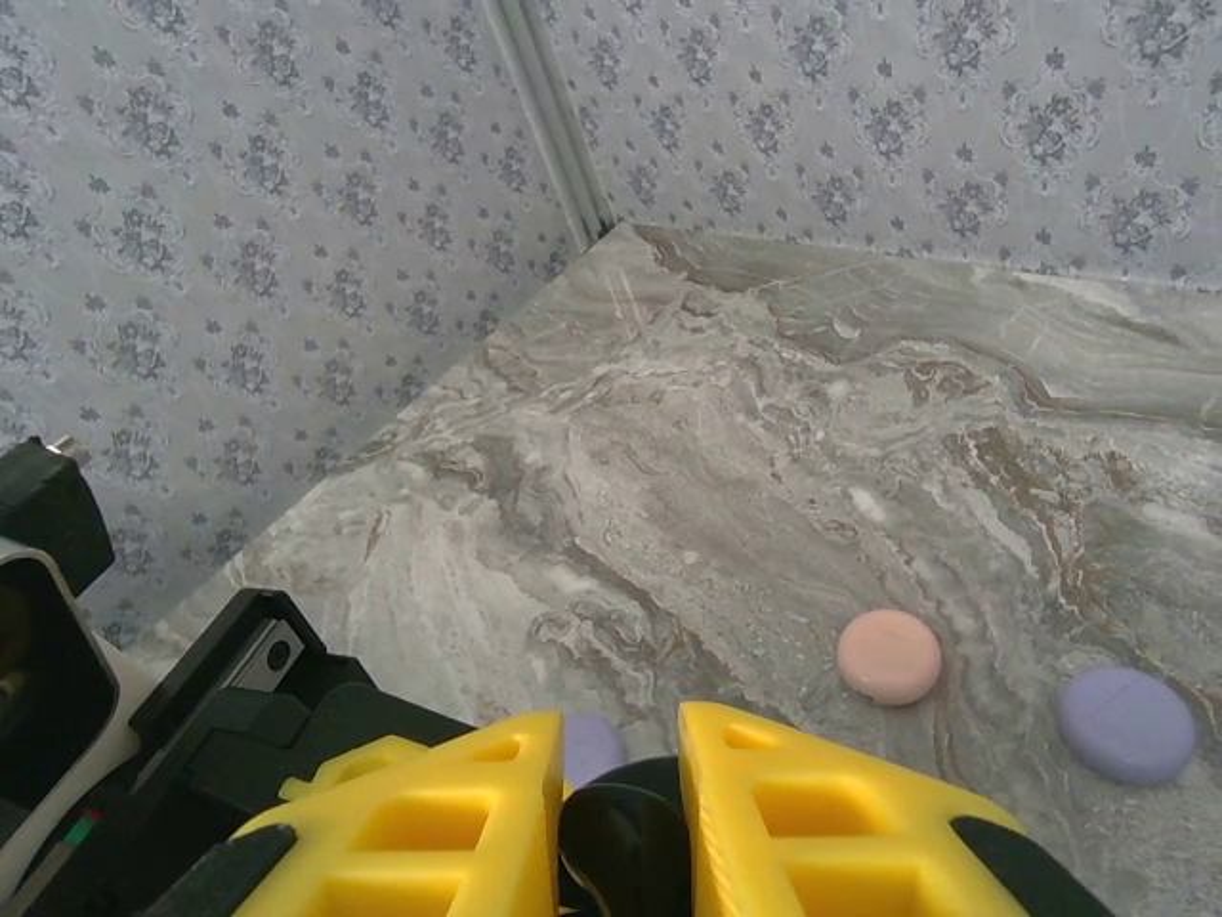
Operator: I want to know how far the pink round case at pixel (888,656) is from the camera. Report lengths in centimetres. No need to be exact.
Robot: 37
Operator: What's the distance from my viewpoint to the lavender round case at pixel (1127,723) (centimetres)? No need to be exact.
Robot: 31
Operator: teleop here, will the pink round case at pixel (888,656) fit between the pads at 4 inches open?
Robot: yes
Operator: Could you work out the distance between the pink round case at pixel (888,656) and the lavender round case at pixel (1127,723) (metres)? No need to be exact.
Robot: 0.10
